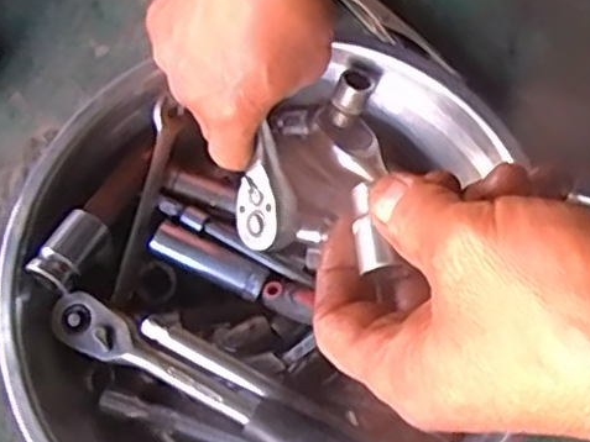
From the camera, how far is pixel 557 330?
0.549ft

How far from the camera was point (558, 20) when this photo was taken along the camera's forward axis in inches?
20.04

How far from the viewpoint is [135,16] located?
0.533 m

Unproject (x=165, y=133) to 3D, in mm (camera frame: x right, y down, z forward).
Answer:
(-69, -47, 438)

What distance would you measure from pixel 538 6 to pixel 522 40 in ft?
0.089

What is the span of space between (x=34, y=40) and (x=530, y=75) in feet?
1.041

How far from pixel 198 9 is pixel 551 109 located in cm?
24.5

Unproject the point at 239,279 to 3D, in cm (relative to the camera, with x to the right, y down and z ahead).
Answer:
(-2.8, 3.1, 42.5)

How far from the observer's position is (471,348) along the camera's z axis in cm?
18.4

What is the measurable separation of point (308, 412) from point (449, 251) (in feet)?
0.731

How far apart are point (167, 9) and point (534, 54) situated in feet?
0.809

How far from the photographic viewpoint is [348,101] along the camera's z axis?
17.07 inches

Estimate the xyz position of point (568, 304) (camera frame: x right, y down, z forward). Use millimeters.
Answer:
(59, 18, 167)

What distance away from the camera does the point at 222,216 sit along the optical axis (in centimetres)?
43.8

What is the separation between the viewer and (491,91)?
0.497 metres

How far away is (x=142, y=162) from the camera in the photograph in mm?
436

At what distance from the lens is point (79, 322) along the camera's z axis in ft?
1.319
